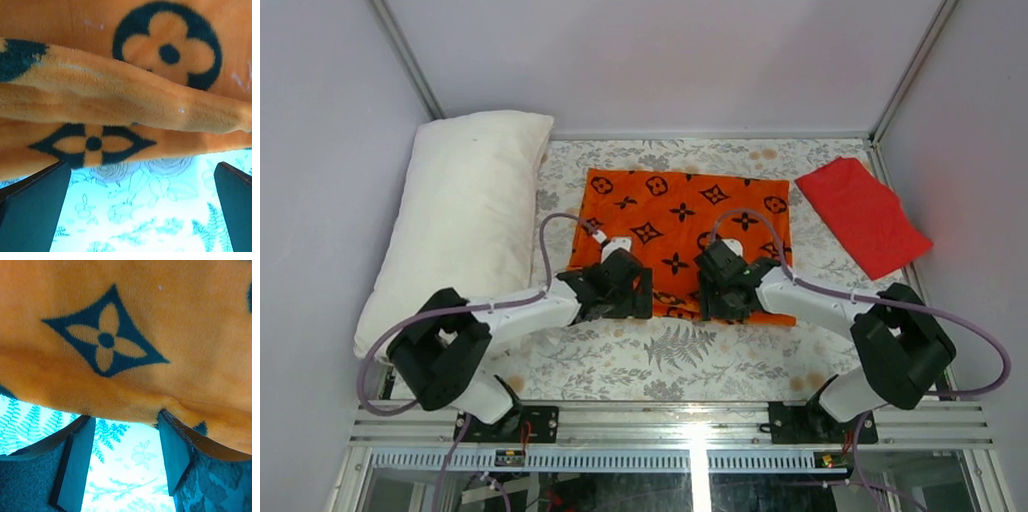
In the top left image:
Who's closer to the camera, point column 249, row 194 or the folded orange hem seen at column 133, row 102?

Point column 249, row 194

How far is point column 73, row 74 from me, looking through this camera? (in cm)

11.4 centimetres

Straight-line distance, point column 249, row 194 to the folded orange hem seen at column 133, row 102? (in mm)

68 millimetres

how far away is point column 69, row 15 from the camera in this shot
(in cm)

12.4 centimetres

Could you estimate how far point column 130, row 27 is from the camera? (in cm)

12.9 centimetres

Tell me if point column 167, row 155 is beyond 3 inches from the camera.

Yes

